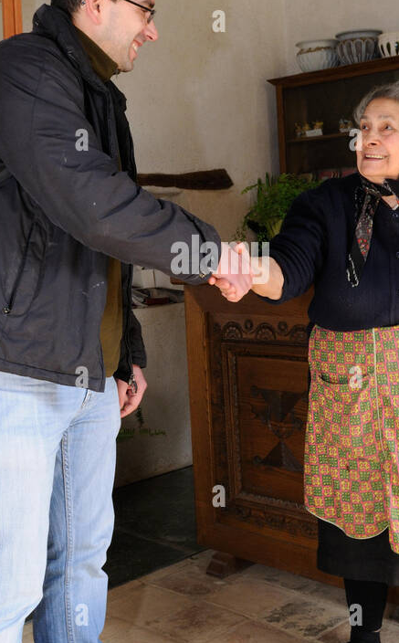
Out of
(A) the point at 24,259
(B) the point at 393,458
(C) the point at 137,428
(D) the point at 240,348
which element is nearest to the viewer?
(A) the point at 24,259

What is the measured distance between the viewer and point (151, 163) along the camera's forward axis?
430 centimetres

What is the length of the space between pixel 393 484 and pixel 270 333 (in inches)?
30.7

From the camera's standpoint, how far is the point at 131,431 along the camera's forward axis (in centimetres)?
413

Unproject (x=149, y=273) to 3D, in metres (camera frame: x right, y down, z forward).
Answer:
(-0.25, -0.24, 4.42)

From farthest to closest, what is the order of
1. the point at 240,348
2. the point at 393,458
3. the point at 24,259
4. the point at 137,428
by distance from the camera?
1. the point at 137,428
2. the point at 240,348
3. the point at 393,458
4. the point at 24,259

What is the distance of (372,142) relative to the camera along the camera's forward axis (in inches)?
80.7

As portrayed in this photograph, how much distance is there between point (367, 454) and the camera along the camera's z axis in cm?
211

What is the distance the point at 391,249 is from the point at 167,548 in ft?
5.73

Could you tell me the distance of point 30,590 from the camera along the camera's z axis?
166 cm

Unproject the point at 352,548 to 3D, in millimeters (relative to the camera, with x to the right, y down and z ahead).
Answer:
(376, 556, 2186)

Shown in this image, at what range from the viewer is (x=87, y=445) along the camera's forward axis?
1820mm

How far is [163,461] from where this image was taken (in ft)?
14.6

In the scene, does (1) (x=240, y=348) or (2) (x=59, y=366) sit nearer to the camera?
(2) (x=59, y=366)

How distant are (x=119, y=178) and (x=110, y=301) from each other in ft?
1.04

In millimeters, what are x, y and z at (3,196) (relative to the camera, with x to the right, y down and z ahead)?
(-345, -220, 1572)

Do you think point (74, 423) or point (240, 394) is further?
point (240, 394)

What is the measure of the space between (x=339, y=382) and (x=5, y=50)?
1.08 meters

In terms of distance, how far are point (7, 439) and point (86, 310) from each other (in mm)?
269

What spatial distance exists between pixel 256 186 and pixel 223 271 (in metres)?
3.06

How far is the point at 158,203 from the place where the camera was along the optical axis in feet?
5.16

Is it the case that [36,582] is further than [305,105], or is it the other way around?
[305,105]

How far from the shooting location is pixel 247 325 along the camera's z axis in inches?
110
